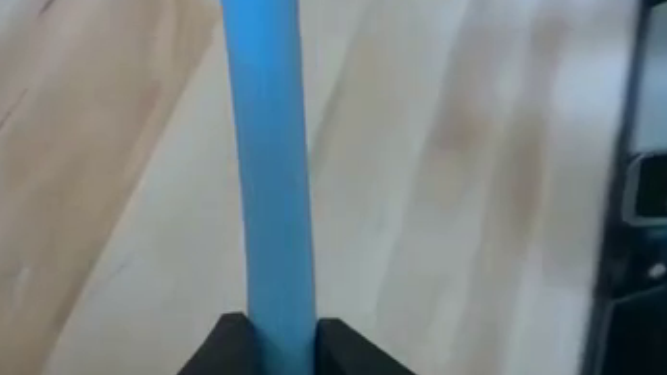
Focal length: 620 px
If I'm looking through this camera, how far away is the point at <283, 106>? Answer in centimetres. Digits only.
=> 9.3
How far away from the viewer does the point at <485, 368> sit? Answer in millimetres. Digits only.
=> 243
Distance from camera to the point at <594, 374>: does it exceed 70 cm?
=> no
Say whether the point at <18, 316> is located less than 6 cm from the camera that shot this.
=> no
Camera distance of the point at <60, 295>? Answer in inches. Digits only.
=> 4.9
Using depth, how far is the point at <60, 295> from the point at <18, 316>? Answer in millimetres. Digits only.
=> 10
